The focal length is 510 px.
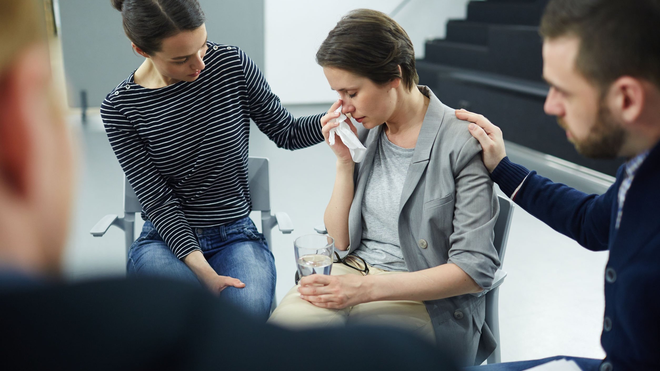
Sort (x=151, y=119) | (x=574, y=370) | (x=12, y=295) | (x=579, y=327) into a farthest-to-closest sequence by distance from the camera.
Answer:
1. (x=579, y=327)
2. (x=151, y=119)
3. (x=574, y=370)
4. (x=12, y=295)

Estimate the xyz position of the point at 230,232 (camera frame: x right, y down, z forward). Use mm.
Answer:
(-348, 164, 1776)

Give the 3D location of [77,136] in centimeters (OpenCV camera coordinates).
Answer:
(-19, -4, 38)

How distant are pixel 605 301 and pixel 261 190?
4.35 feet

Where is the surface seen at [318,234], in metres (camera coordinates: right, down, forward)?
(-0.03, 0.13, 1.34)

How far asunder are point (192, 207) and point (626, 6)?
1.42 metres

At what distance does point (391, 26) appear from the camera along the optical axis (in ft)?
4.56

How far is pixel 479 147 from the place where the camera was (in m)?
1.34

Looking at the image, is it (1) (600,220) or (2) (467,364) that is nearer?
(1) (600,220)

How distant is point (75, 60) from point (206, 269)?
16.5ft

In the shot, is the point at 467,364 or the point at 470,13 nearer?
the point at 467,364

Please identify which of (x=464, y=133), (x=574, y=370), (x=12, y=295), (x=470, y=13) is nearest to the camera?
(x=12, y=295)

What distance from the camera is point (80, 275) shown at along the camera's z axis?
0.34 metres

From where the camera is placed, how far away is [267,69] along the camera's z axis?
6.55 m

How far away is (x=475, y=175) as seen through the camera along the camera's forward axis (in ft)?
4.38

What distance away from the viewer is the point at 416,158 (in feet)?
4.62

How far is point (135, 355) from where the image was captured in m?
0.32

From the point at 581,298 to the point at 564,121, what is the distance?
1918mm

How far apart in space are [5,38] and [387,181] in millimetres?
1251

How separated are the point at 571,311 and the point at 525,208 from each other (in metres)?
1.38

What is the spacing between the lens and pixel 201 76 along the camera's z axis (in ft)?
5.57

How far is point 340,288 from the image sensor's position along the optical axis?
51.0 inches

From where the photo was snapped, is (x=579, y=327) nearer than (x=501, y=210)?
No
